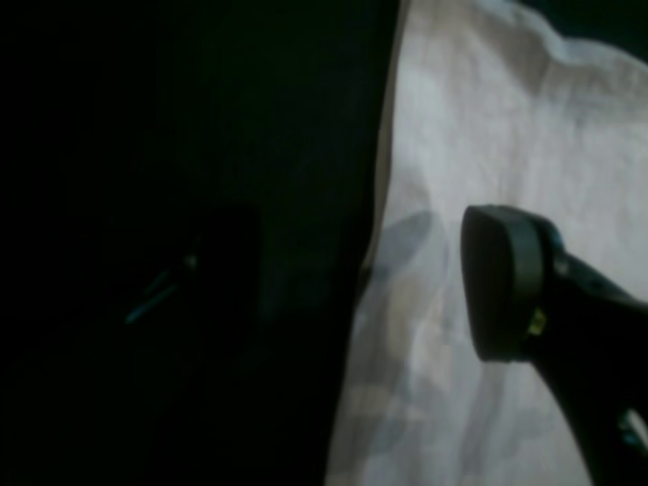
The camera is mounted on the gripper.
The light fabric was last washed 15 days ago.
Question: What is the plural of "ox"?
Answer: Oxen

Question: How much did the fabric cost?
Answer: The photo can't show what the fabric cost.

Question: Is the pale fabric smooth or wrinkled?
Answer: Slightly wrinkled

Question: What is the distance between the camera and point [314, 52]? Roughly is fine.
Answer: The estimated depth of point [314, 52] from the camera is 11cm.

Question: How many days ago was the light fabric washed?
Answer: 15 days ago

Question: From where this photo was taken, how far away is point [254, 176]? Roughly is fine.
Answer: The distance between the lens and point [254, 176] is 11cm.

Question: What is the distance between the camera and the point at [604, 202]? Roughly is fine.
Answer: Judging by eye, the point at [604, 202] is 13cm from the camera.

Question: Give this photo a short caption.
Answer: Pale fabric against a dark background

